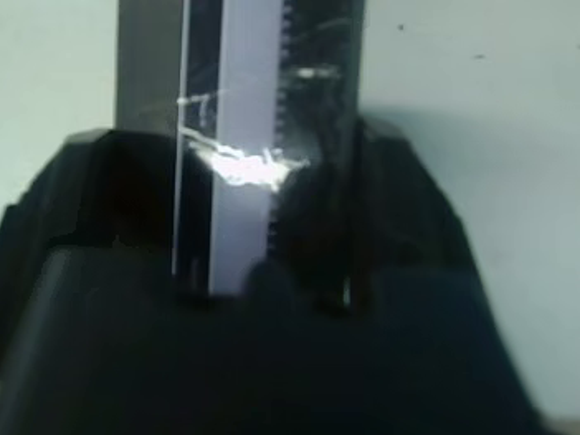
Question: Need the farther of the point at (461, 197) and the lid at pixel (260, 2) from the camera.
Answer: the point at (461, 197)

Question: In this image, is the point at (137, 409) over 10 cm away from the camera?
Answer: no

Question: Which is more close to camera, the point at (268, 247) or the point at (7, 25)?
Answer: the point at (268, 247)

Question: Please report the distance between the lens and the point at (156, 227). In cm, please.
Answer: around 9.7 cm

